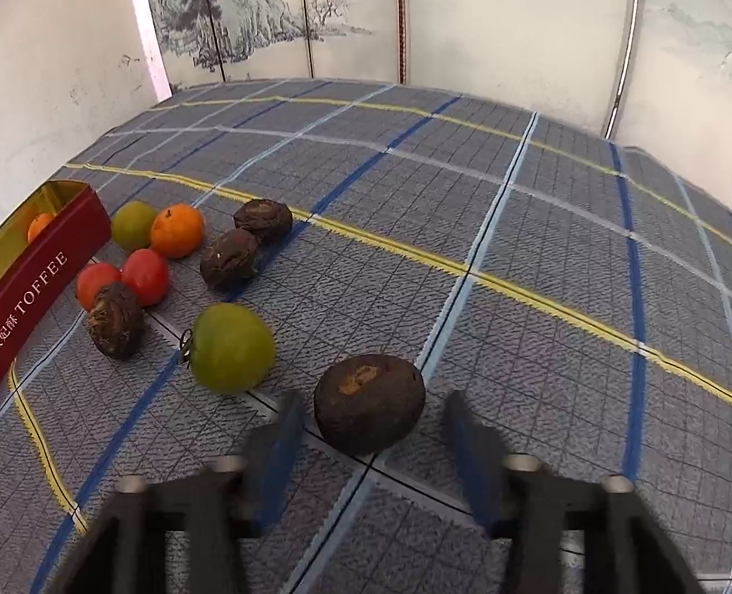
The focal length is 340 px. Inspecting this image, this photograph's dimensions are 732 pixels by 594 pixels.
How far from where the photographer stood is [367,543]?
9.4 centimetres

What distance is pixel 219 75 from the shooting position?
1.17 m

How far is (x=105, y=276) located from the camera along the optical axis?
158 mm

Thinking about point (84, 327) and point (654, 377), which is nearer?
point (654, 377)

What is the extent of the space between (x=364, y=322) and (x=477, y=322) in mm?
52

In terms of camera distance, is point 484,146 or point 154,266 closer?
point 154,266

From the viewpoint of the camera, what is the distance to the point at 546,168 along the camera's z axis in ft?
0.82

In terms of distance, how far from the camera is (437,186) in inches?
8.96

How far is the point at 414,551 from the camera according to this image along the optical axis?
0.09 metres

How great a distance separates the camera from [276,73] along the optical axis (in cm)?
105.6

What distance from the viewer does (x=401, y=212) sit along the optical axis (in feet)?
0.68

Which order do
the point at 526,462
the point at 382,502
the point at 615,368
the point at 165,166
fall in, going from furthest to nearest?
1. the point at 165,166
2. the point at 615,368
3. the point at 382,502
4. the point at 526,462

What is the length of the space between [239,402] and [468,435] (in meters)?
0.09

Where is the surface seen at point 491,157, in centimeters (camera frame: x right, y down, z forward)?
(10.6, -12.1, 26.0)

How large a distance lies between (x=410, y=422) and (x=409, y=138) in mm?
260

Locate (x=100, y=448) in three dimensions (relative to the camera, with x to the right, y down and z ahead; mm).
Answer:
(-128, 70, 113)

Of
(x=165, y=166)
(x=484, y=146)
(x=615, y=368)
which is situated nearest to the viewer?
(x=615, y=368)

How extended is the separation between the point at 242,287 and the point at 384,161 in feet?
0.51

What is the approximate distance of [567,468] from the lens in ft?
0.34

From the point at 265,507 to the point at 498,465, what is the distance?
58 millimetres

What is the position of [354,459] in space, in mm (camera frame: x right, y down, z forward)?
(-4, 60, 115)

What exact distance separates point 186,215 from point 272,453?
16.1 cm

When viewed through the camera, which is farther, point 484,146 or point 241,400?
point 484,146
